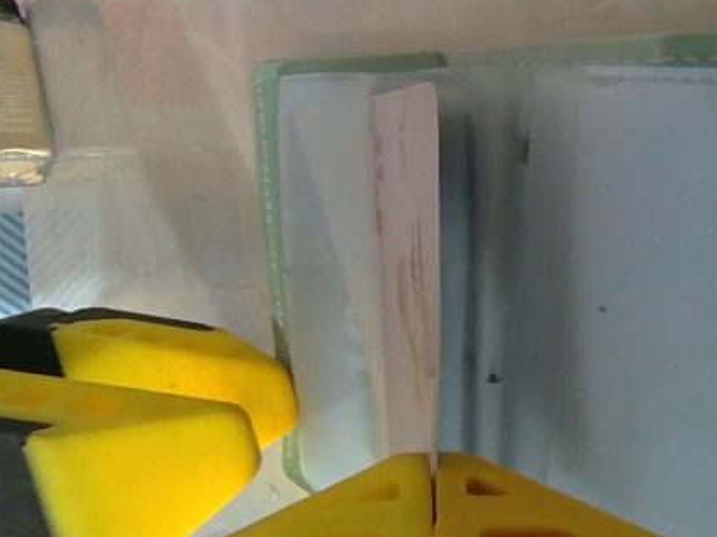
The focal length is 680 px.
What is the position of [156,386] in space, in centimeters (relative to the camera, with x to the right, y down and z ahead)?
(-4.9, 2.9, 17.1)

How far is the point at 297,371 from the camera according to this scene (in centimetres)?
16.3

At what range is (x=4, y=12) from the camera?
38.6cm

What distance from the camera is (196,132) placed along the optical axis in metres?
0.214

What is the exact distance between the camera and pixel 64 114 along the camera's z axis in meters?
0.354

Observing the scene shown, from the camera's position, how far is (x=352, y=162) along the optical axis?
127 millimetres

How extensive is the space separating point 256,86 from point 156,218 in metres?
0.096

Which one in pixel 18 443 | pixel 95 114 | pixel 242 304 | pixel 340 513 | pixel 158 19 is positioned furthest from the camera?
pixel 95 114

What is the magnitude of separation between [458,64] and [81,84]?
26.0 centimetres

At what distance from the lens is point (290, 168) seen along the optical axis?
0.149m

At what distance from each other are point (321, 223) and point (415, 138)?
4.2cm

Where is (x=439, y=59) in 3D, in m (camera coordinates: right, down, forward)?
(0.014, -0.037, 0.116)

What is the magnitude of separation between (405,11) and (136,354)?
0.342ft

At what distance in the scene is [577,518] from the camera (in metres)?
0.070

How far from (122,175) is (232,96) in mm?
114

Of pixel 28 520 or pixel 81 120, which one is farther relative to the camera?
pixel 81 120

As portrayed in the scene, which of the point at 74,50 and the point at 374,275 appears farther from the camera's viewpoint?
the point at 74,50

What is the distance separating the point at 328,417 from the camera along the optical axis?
150mm

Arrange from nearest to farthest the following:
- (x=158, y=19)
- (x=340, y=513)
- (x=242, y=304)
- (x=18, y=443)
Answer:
(x=340, y=513)
(x=18, y=443)
(x=242, y=304)
(x=158, y=19)

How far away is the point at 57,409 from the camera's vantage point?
12.9 centimetres

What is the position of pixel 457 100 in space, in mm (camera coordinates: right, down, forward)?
(15, -26, 104)

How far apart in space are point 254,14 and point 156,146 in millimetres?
88

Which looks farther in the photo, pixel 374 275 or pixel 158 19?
pixel 158 19
